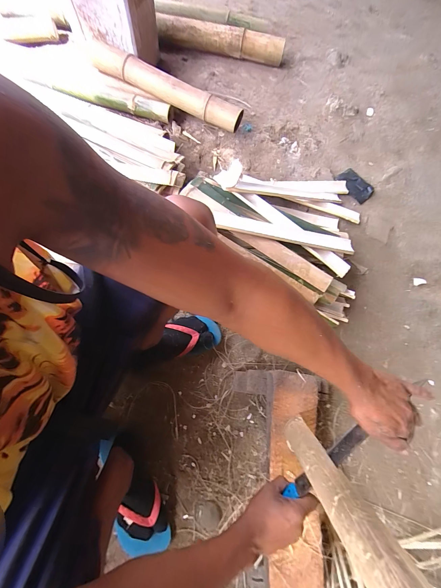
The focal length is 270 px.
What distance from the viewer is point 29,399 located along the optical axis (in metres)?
0.28

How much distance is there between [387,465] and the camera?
68.1 centimetres

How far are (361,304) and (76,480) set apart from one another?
830mm

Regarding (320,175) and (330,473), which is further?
(320,175)

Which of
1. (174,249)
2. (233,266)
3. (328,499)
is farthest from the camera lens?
(328,499)

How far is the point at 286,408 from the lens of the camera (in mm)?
592

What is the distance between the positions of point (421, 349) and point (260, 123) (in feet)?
3.24

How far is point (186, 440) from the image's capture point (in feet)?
2.17

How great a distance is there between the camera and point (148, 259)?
196mm

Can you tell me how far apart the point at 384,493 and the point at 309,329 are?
0.67 m

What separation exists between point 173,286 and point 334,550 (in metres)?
0.74

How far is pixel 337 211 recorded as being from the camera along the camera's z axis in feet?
2.91

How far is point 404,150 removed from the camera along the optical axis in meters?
1.07

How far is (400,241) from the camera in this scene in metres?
0.89

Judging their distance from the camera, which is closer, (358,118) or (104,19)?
(104,19)

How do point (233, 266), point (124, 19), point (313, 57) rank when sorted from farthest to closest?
1. point (313, 57)
2. point (124, 19)
3. point (233, 266)

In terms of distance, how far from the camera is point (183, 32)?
1167 millimetres

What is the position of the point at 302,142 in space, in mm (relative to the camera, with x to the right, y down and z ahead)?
(315, -580, 1016)

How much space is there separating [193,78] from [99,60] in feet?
1.30

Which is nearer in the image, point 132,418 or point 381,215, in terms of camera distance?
point 132,418

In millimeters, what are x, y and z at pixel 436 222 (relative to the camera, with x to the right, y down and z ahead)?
(743, -246, 913)

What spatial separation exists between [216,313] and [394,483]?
29.82 inches

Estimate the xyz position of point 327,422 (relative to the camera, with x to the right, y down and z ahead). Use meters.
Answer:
(0.280, 0.339, 0.698)
